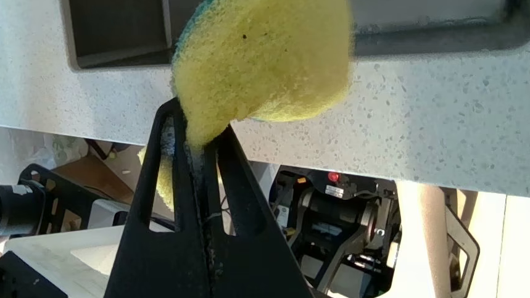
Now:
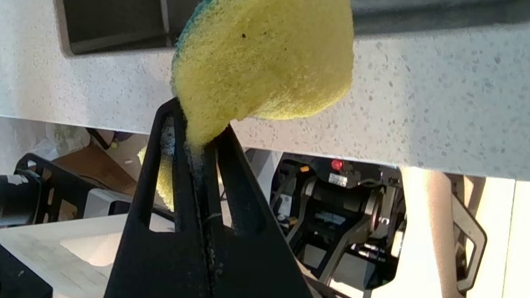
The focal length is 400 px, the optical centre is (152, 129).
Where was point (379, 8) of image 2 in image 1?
[375, 28]
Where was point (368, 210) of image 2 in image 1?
[363, 221]
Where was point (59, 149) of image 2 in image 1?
[57, 158]
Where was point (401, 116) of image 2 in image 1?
[398, 133]
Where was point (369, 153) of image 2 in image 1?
[367, 167]
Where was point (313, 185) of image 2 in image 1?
[310, 196]
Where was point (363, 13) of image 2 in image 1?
[362, 34]
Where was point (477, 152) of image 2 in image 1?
[468, 167]
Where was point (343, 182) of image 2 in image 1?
[339, 193]
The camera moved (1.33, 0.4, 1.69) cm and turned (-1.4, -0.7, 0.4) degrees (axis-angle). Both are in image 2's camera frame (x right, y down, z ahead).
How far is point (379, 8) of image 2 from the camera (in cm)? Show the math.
Same point in image 1: (375, 28)
Lens distortion: small
With the camera's turn undone = (375, 28) rotated by (1.4, 0.7, -0.4) degrees = (382, 15)
Disparity in y = 15 - 8 = 7 px, too small to triangulate
Depth ~ 46.3 cm
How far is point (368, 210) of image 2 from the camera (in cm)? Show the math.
Same point in image 1: (363, 221)
Lens distortion: small
With the camera's turn undone = (363, 221) rotated by (1.4, 0.7, -0.4) degrees = (369, 210)
Disparity in x = 369 - 368 = 1 px, too small to triangulate
Depth ~ 100.7 cm
